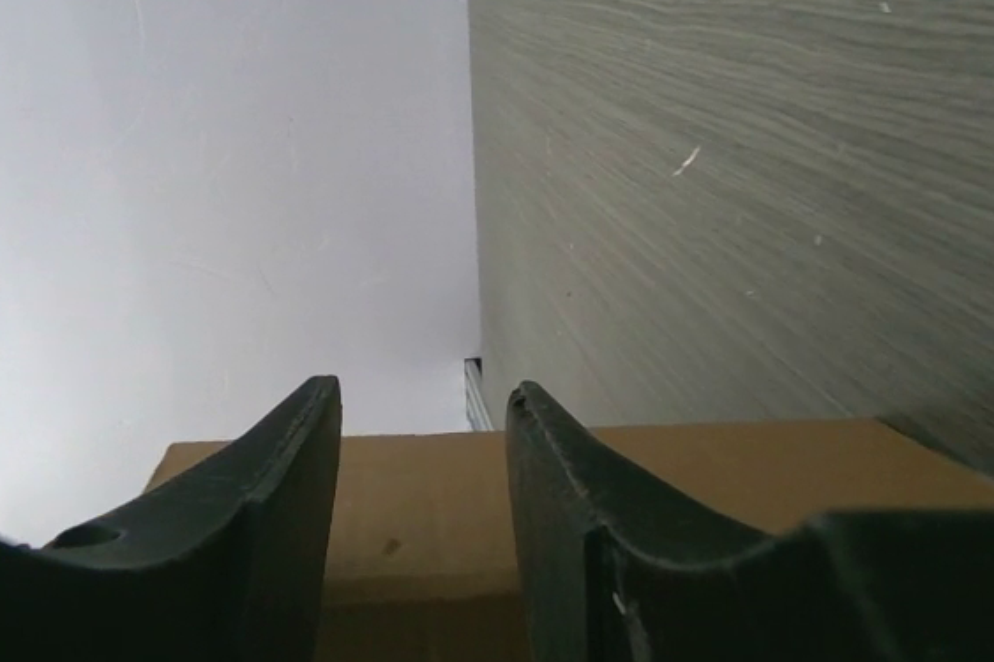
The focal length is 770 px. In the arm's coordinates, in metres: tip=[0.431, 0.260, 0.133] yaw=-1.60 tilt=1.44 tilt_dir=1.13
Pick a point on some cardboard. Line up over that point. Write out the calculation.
Cardboard: at (424, 622)
Going straight down, the gripper lands at: (961, 342)
Offset right in the picture ~ 0.032 m, after correcting for the viewing angle (in raw pixels, the point is left of the landing spot)
Offset up in the picture ~ -0.027 m
Picture right, in the arm's axes = (cos(yaw), sin(yaw)) = (cos(-1.60), sin(-1.60)) = (-0.029, -1.000)
Picture up, in the arm's axes = (-sin(yaw), cos(yaw)) = (1.000, -0.029)
Move = offset right * picture right + offset up * picture up = 0.032 * (-0.029, -1.000) + (-0.027) * (1.000, -0.029) = (-0.028, -0.031) m
New position = tip + move = (0.431, 0.260) + (-0.028, -0.031) = (0.403, 0.229) m
Distance to move = sqrt((-0.028)**2 + (-0.031)**2) = 0.042 m
Already lined up (within 0.02 m)? 0.042 >= 0.02, so no
